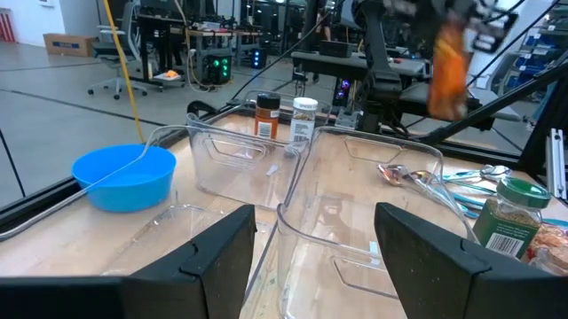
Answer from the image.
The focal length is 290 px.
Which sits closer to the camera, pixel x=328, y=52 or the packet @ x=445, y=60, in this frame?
Should be the packet @ x=445, y=60.
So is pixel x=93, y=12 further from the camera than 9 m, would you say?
no
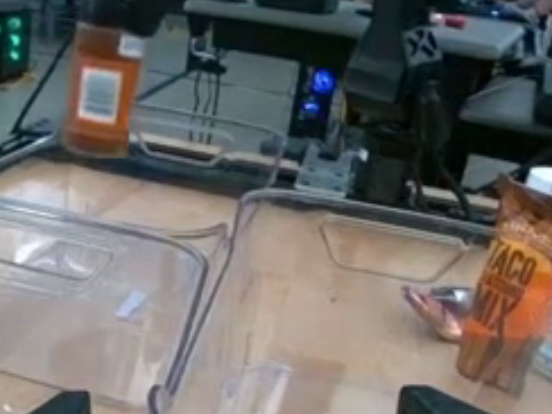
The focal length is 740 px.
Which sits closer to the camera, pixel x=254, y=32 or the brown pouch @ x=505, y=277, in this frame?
Should be the brown pouch @ x=505, y=277.
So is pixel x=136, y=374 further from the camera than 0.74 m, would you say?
no
